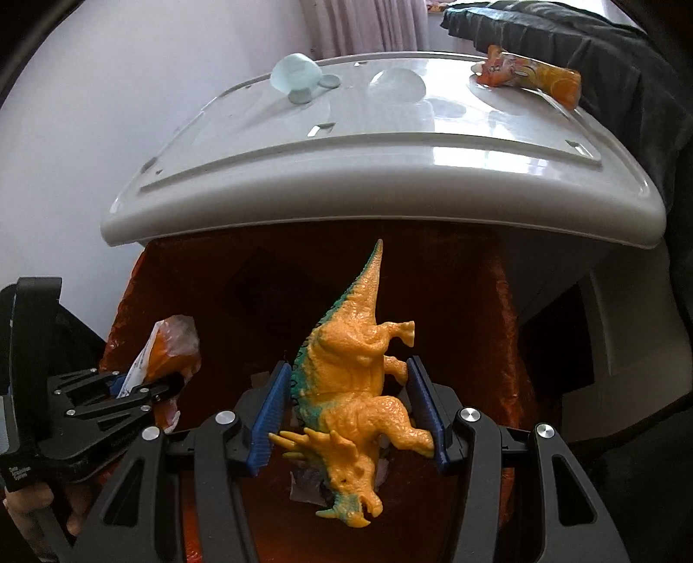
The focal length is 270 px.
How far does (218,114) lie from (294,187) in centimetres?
32.4

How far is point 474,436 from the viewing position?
0.06m

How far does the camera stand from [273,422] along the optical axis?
85mm

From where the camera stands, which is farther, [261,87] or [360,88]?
[261,87]

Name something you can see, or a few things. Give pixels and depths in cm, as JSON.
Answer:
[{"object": "orange toy dinosaur", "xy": [355, 390], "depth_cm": 9.4}, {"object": "grey table", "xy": [390, 173], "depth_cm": 13.9}]

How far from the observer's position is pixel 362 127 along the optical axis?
0.18m

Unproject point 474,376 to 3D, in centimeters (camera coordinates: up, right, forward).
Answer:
(-5.4, 8.8, 17.0)

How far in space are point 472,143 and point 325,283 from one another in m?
0.17

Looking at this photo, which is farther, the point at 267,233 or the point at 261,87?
the point at 261,87

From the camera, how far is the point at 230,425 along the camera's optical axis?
0.07 metres

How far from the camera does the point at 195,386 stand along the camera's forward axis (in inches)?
12.33

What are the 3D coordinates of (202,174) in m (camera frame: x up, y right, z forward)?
(0.117, -0.137, 0.200)

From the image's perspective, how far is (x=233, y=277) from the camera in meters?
0.26

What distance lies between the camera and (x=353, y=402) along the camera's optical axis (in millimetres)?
90

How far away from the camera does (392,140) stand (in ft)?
0.54

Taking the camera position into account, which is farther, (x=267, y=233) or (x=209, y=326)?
(x=209, y=326)

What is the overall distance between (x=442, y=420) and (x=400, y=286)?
0.16 m
